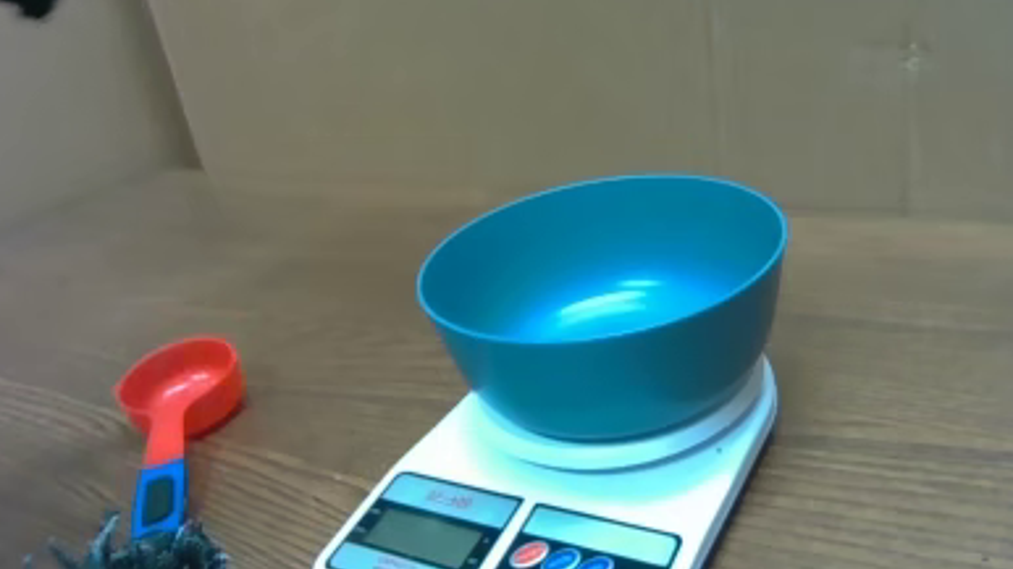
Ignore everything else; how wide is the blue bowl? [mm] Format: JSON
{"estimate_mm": 153}
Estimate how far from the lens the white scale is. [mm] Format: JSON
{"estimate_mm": 341}
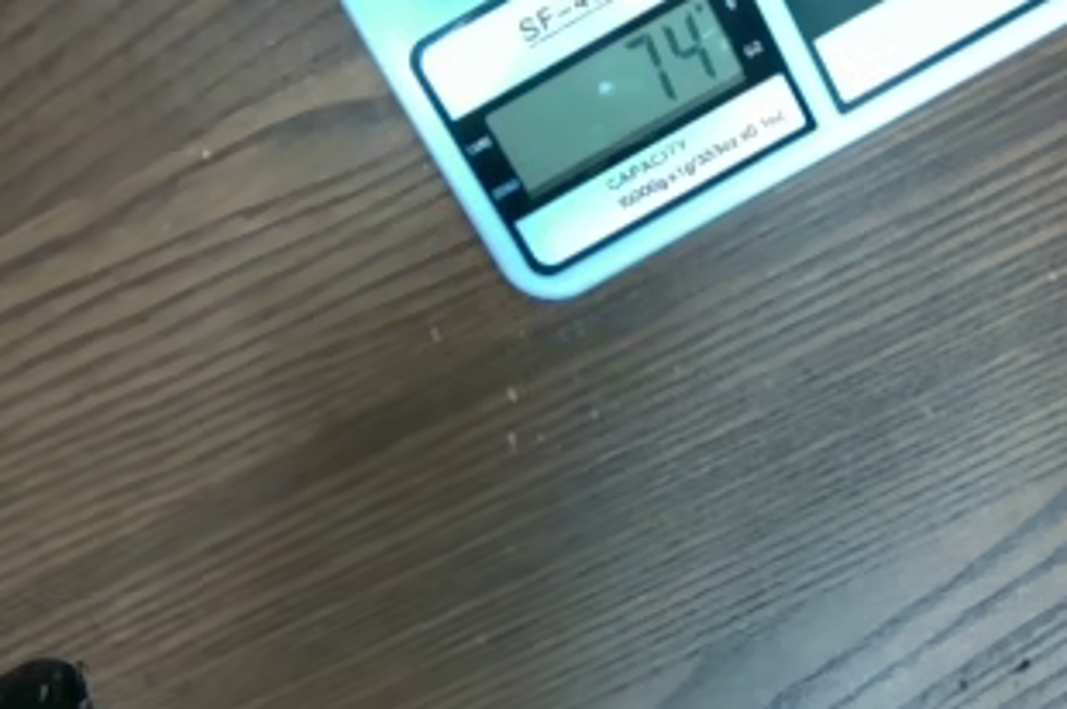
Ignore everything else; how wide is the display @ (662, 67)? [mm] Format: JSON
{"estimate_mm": 19}
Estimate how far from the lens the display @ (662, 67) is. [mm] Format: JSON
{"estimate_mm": 235}
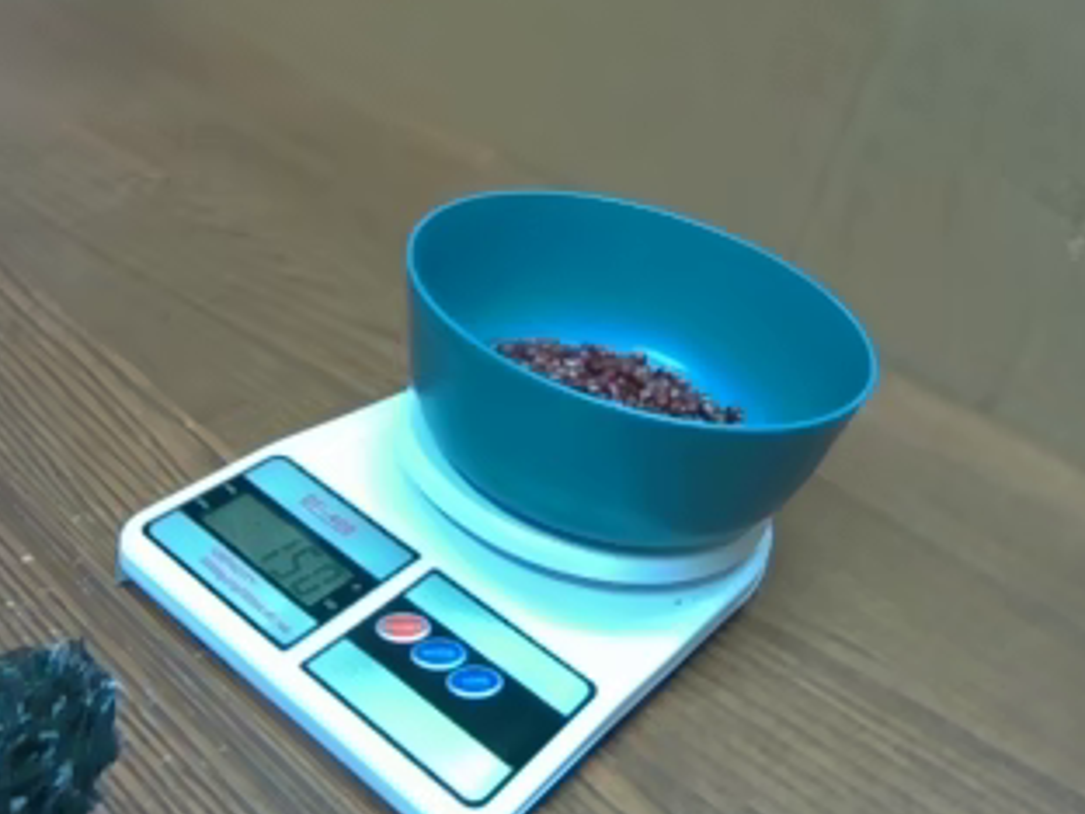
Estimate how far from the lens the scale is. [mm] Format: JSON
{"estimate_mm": 339}
